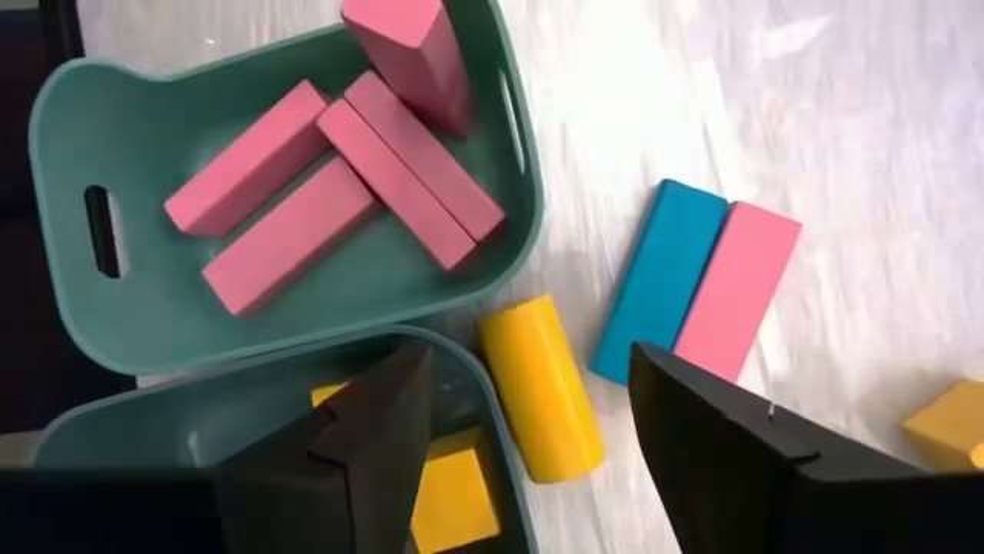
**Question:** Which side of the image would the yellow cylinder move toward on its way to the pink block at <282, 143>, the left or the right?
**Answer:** left

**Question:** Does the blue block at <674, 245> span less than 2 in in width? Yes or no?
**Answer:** yes

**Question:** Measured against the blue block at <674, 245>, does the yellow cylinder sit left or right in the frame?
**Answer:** left

